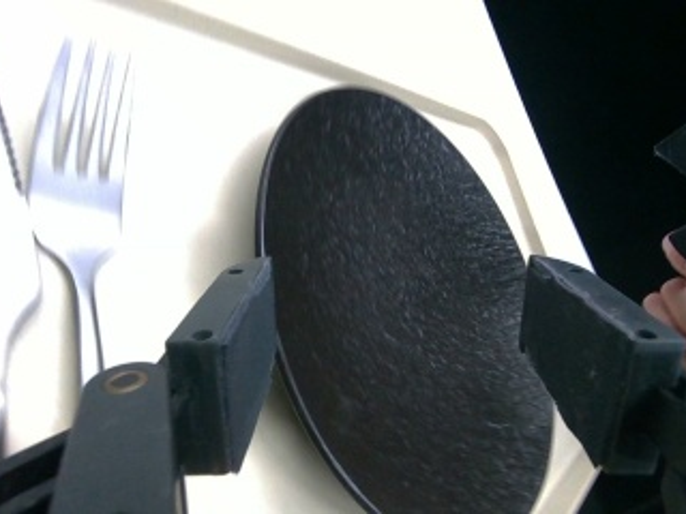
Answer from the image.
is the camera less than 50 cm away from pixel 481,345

Yes

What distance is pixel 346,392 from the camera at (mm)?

Pixel 346,392 sits about 164 mm away.

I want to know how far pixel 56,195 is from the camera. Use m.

Approximately 0.134 m.

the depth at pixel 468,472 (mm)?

The depth is 196 mm.

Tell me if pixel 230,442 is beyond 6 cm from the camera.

Yes

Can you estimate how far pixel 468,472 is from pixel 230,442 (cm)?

15.7 cm or so.

